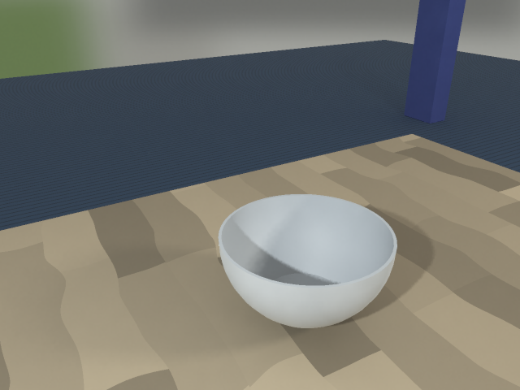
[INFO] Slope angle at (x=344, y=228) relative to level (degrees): 72
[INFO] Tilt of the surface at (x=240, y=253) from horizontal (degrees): 63
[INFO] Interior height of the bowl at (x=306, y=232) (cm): 5.7
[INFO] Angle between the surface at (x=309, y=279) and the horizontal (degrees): 0
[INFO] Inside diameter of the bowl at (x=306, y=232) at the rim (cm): 11.8
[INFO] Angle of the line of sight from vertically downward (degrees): 64
